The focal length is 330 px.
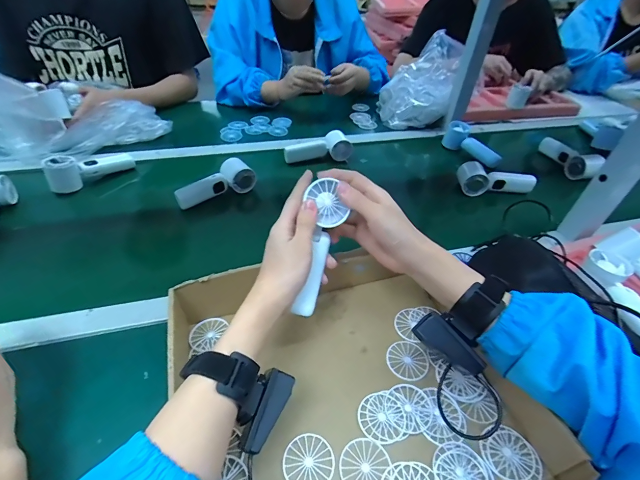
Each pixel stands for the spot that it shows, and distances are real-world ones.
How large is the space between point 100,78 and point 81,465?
0.976m

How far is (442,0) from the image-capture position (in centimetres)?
95.6

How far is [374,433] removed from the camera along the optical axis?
13.77 inches

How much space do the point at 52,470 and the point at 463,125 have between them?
96.5 cm

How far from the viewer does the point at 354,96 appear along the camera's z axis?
3.297ft

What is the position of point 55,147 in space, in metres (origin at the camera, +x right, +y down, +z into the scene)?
(-0.561, -0.196, 0.702)

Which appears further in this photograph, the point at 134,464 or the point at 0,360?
the point at 0,360

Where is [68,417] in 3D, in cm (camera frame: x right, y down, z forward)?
(-26.7, 18.8, 35.0)

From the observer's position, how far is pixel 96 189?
2.397 feet

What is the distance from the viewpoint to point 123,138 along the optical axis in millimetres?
789

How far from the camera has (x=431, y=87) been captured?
91.2cm

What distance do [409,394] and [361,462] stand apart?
0.291 feet

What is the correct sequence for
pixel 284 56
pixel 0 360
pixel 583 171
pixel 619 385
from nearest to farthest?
1. pixel 619 385
2. pixel 0 360
3. pixel 583 171
4. pixel 284 56

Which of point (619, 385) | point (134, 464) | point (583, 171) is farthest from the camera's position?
point (583, 171)

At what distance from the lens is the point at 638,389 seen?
255 mm

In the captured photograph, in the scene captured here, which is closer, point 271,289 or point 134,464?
point 134,464

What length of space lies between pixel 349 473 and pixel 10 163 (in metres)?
0.855

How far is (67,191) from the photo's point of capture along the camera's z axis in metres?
0.661

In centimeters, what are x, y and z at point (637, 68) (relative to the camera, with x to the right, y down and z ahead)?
(120.1, -64.8, 125.1)

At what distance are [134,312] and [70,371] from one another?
96 millimetres

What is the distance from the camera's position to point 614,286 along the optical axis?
0.453 meters

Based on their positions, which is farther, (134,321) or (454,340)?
(134,321)

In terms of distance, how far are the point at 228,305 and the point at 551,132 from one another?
1.045 m
